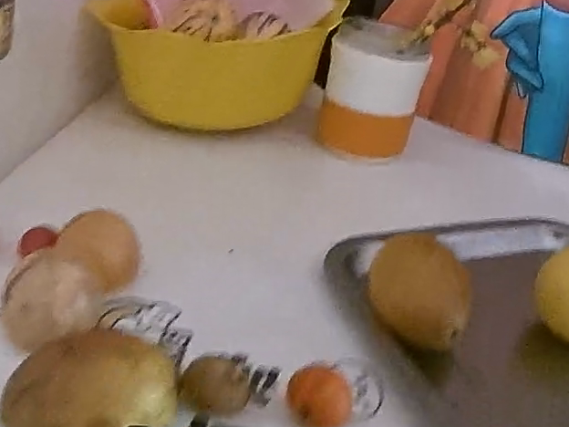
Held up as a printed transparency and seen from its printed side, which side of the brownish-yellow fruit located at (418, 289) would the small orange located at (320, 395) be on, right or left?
Left.
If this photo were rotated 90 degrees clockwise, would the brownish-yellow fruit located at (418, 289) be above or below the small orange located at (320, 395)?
Below.
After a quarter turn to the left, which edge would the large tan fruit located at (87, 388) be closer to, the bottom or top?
Bottom.
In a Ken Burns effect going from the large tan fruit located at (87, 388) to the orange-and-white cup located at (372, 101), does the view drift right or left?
Right.
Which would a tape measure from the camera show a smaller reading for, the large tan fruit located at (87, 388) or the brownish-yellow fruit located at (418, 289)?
The large tan fruit.
